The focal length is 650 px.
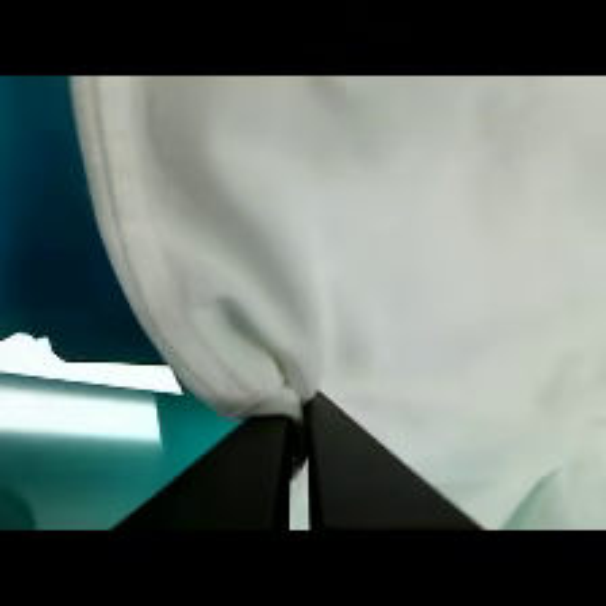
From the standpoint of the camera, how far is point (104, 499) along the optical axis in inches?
6.26

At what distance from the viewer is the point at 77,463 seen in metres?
0.150

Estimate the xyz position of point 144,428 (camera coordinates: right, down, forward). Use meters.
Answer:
(-0.032, 0.027, 0.151)

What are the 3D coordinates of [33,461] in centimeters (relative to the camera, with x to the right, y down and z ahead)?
(-5.5, 3.3, 14.4)

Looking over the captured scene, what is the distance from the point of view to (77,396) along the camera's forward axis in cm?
13.9

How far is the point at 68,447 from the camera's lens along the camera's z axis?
0.146 metres

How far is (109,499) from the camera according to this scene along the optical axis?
0.160 metres

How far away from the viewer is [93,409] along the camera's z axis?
0.468 feet

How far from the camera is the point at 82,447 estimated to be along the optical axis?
147 mm

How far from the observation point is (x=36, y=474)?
146 mm

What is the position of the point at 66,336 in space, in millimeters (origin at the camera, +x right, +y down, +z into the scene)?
(-43, 5, 130)

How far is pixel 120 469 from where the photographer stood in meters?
0.156
